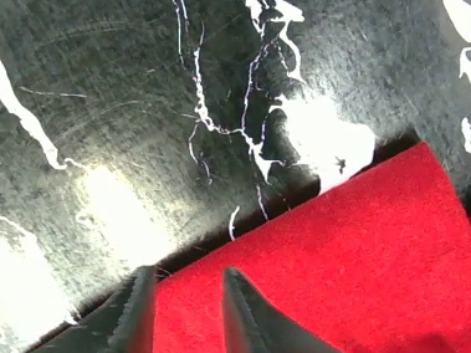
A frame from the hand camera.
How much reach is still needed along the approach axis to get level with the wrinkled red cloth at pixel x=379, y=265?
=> That'd be 0.010m.
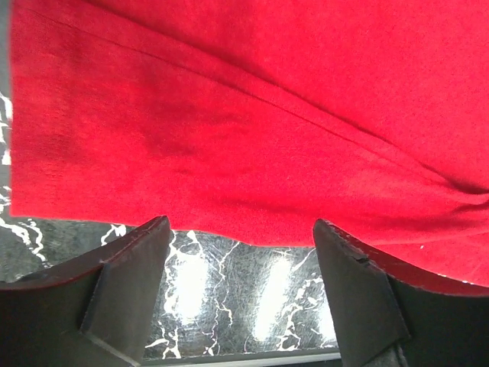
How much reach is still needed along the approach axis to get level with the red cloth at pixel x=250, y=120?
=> That'd be 0.073m.
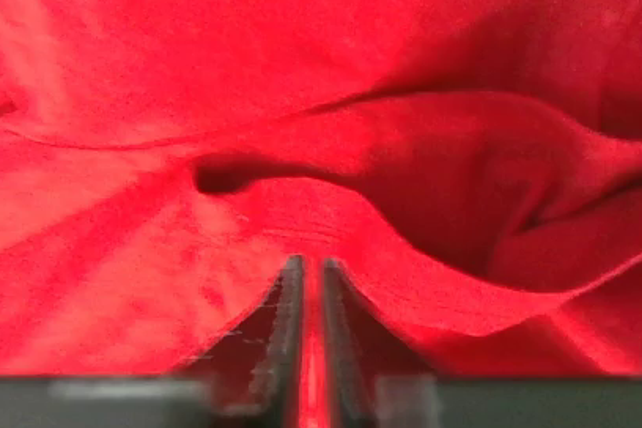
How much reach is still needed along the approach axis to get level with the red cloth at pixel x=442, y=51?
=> That'd be 0.068m.
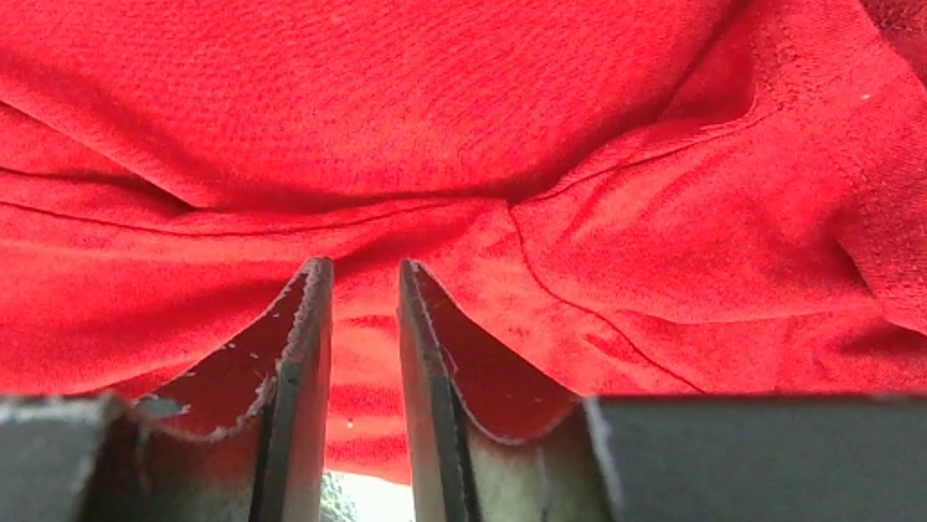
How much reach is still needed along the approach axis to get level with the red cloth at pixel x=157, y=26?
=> That'd be 0.080m.
